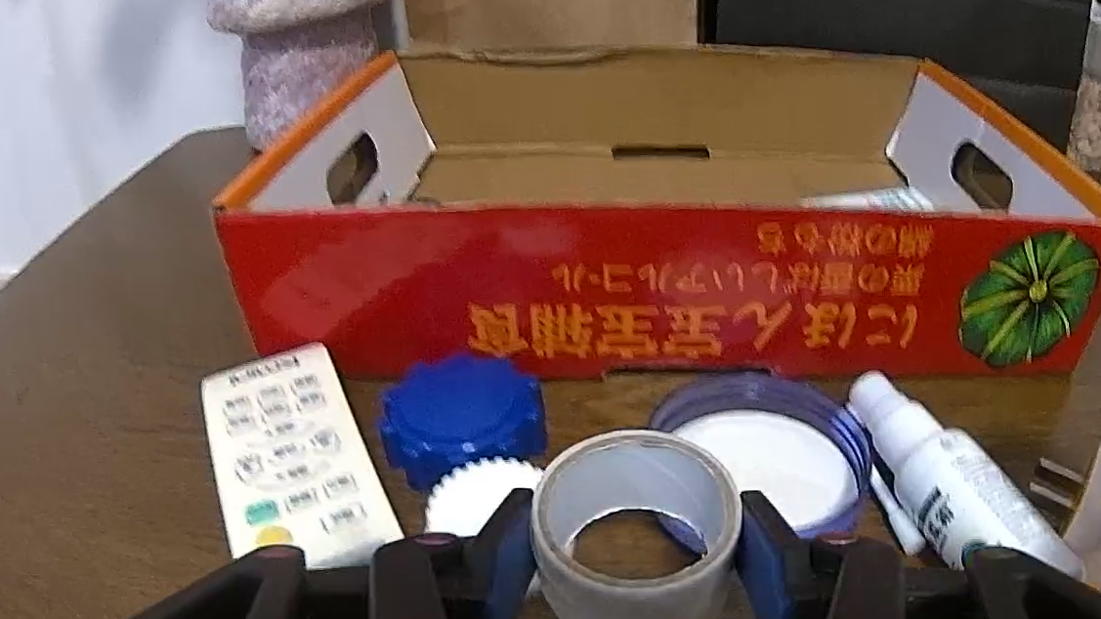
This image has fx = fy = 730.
Should someone behind the camera, looking the same way, grab the white remote with their right or left hand to avoid reaching across their body? Answer: left
Which object has less sideways clearance from the picture's right border, the white remote or the blue lid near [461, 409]? Answer: the blue lid
